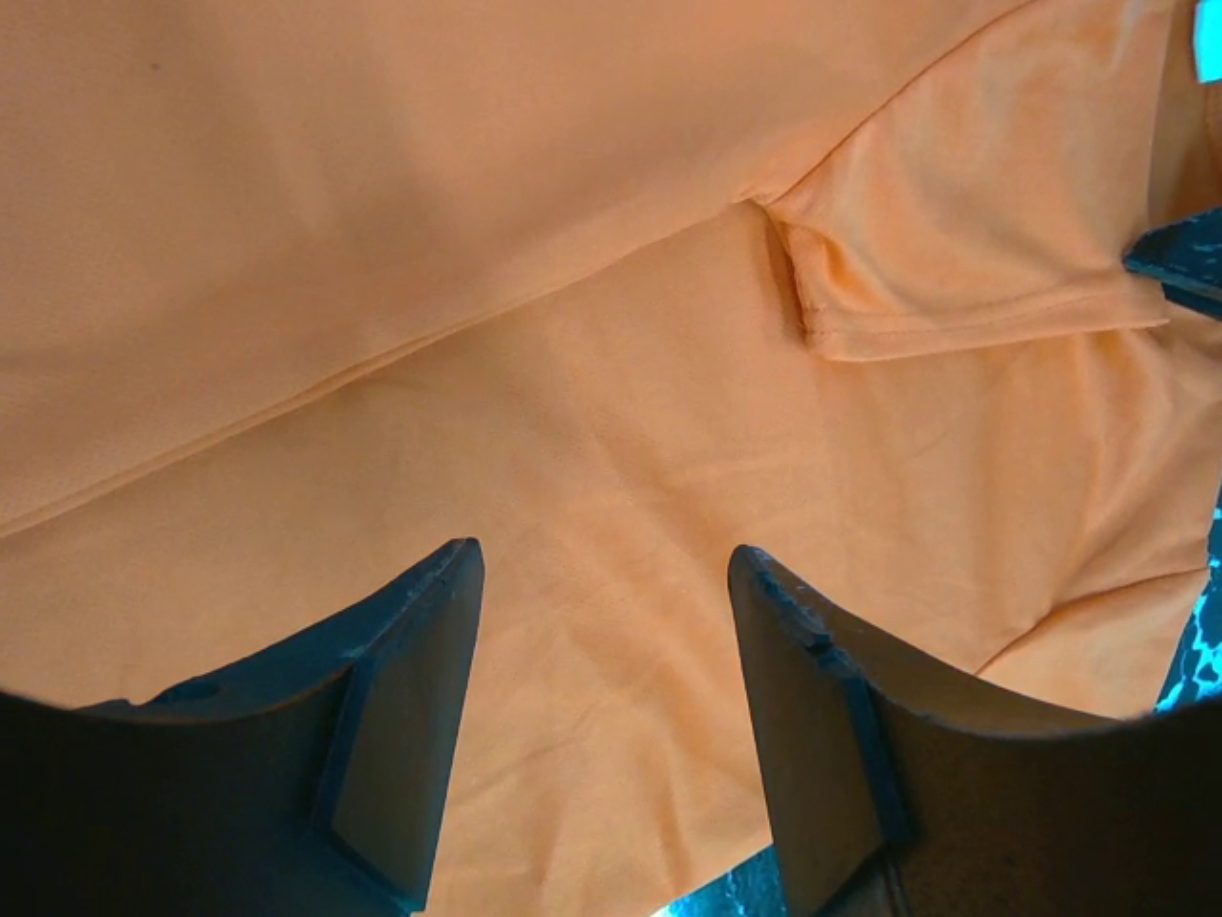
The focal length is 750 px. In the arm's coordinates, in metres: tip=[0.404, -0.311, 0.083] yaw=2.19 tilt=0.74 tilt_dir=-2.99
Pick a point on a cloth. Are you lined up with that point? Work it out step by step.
Cloth: pixel (795, 300)
Going straight down, the gripper lands at: (515, 484)
Error right in the image ≈ 0.088 m
Error up in the image ≈ 0.051 m
Image right, in the arm's axes = (cos(yaw), sin(yaw)) = (cos(2.19), sin(2.19)) = (-0.580, 0.814)
Image up, in the arm's axes = (-sin(yaw), cos(yaw)) = (-0.814, -0.580)
Move = error right × image right + error up × image up = 0.088 × (-0.580, 0.814) + 0.051 × (-0.814, -0.580) = (-0.093, 0.042) m
New position = tip + move = (0.404, -0.311) + (-0.093, 0.042) = (0.311, -0.269) m
Length of the move = √((-0.093)² + 0.042²) = 0.102 m
Lined up (within 0.02 m)? 0.102 ≥ 0.02, so no
